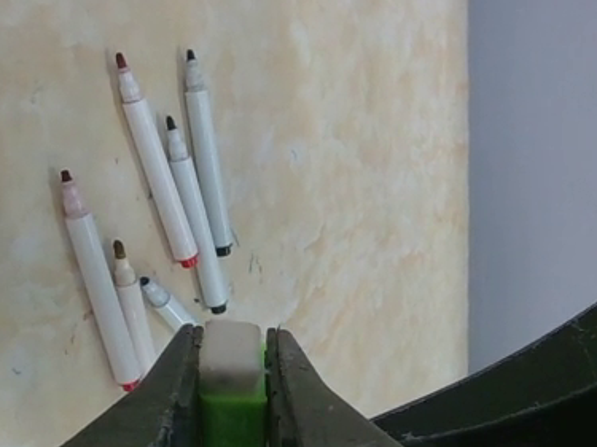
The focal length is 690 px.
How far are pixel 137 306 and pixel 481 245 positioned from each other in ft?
1.684

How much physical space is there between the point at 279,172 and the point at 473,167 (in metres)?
0.387

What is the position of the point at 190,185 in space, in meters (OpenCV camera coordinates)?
(-0.044, -0.015, 0.271)

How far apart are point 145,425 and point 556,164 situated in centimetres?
62.7

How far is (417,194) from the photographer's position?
523 mm

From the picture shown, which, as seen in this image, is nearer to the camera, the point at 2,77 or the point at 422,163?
the point at 2,77

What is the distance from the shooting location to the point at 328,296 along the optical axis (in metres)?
0.404

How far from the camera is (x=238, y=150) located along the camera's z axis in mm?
315

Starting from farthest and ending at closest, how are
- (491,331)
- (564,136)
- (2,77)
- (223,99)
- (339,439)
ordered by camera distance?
1. (491,331)
2. (564,136)
3. (223,99)
4. (2,77)
5. (339,439)

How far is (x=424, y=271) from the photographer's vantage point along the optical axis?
54.8 centimetres

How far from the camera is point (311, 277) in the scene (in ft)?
1.257

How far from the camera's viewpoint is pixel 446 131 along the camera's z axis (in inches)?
22.60

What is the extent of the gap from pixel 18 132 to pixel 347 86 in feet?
0.780

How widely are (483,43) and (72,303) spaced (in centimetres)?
53.3

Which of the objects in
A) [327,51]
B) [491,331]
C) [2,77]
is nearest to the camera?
[2,77]

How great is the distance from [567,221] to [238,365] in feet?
1.966

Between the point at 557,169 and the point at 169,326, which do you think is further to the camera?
the point at 557,169

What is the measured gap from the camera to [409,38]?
490mm

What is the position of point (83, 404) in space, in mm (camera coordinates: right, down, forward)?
(-77, 65, 237)

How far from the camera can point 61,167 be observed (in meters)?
0.223

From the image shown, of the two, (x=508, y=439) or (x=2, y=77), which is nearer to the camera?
(x=508, y=439)

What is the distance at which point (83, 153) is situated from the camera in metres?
0.231

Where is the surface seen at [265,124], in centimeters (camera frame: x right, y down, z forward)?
(-1.7, -4.7, 33.4)
